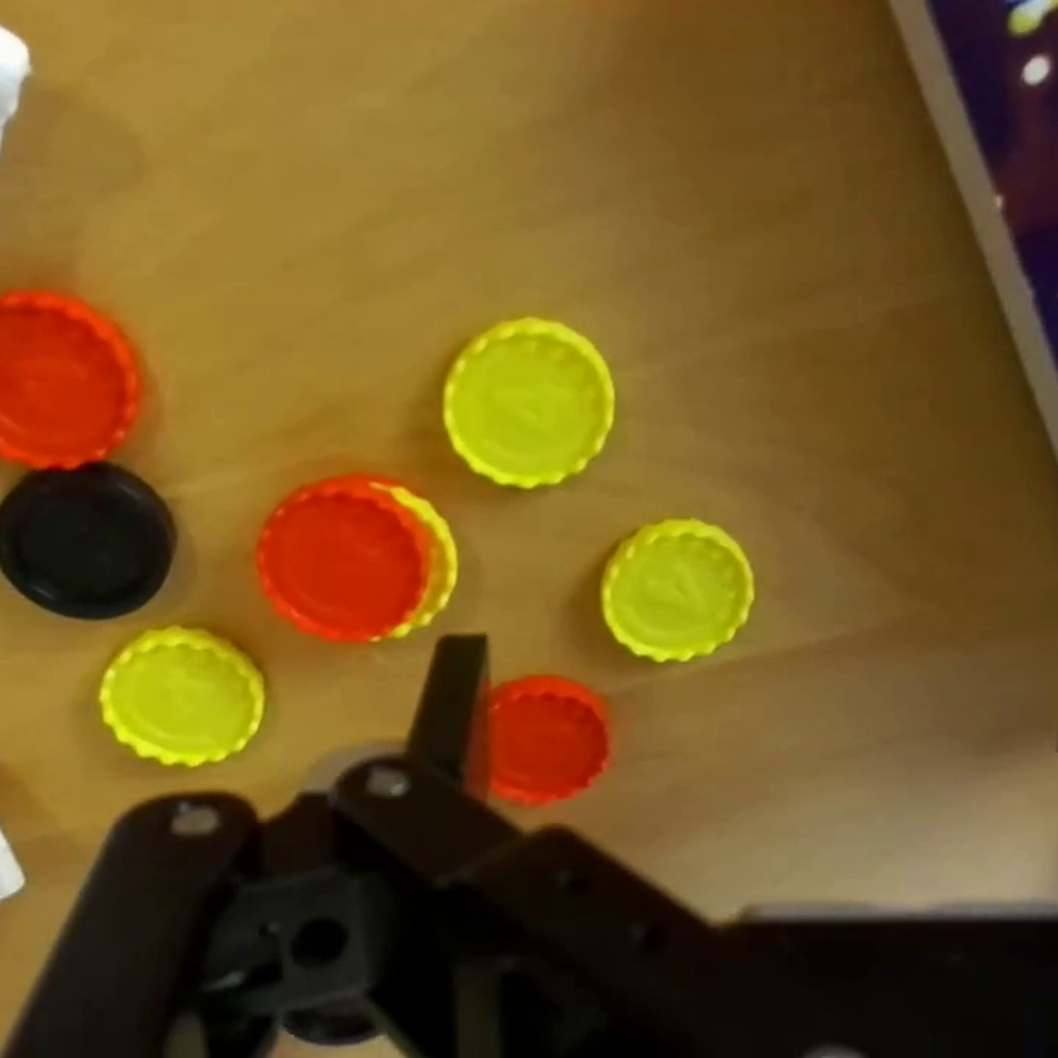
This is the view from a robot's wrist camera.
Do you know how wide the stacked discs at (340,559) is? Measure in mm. 37 mm
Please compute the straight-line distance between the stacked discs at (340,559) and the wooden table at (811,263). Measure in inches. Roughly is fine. Roughly 4 in in a straight line.
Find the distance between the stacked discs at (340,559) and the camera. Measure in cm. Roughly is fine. Looks like 20 cm.
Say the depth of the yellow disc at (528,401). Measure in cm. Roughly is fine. It's 20 cm away.
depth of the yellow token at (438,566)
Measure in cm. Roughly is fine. Roughly 21 cm.
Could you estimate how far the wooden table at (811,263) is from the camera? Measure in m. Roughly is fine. I'd say 0.20 m.
